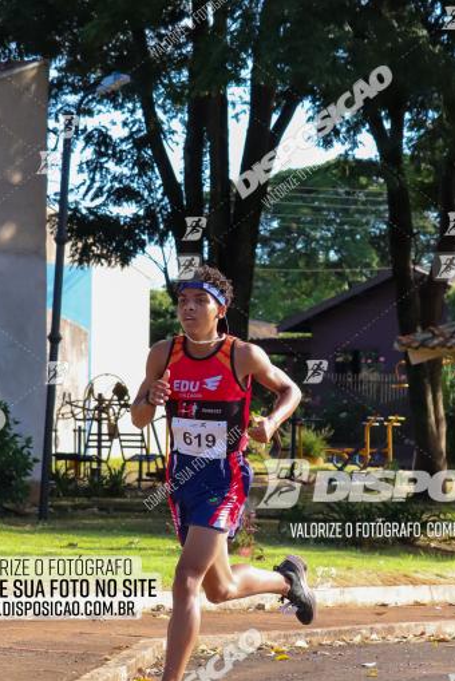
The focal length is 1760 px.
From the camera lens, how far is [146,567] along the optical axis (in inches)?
655

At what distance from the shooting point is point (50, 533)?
21.2 metres

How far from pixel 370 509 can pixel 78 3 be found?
9.90 meters

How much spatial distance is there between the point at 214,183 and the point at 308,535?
7.81 m

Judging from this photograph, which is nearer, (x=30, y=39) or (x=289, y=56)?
(x=289, y=56)

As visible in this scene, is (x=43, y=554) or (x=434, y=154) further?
(x=434, y=154)

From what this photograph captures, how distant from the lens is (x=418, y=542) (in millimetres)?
23967

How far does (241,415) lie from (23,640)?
451cm

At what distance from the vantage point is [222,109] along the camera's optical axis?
2902 centimetres

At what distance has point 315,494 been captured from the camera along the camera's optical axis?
90.3 feet

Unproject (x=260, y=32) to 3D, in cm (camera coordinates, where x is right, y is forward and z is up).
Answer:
(44, 2352, 412)

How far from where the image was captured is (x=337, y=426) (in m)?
49.9

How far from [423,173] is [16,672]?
2508cm

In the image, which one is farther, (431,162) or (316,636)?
(431,162)

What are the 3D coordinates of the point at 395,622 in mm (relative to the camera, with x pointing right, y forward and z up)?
(1387, 14570, -2331)

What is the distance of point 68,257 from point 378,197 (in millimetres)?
42167

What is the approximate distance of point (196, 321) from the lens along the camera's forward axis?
8.68m

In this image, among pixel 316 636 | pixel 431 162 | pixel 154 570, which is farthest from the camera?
pixel 431 162

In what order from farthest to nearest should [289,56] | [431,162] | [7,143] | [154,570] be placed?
[431,162] → [7,143] → [289,56] → [154,570]

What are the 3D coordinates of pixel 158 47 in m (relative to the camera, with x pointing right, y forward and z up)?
(-1.13, 28.94, 4.82)

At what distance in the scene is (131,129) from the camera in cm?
3166

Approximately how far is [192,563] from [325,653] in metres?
4.73

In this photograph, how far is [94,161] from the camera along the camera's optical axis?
3160 centimetres
